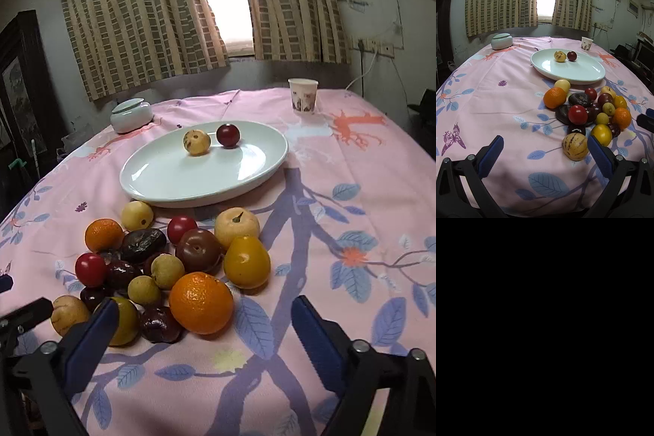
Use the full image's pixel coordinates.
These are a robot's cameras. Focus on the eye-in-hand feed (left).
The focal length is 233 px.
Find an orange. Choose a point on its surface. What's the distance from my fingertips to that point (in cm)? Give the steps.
Where the fingertips would meet: at (207, 300), depth ≈ 12.9 cm
Orange: at (201, 287), depth ≈ 15.5 cm
Forward = object depth - fingertip depth = 15.5 - 12.9 = 2.6 cm
Right of the fingertips ≈ -0.4 cm
Down from the fingertips ≈ -0.2 cm
Total distance = √(forward² + right² + down²) = √(2.6² + (-0.4)² + (-0.2)²) = 2.6 cm
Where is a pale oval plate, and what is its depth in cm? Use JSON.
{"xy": [171, 178], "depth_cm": 34.1}
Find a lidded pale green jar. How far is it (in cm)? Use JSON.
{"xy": [131, 115], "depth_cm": 60.1}
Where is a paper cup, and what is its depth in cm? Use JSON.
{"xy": [302, 94], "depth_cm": 42.4}
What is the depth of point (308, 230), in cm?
21.7
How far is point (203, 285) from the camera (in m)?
0.156
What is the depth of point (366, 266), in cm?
16.6
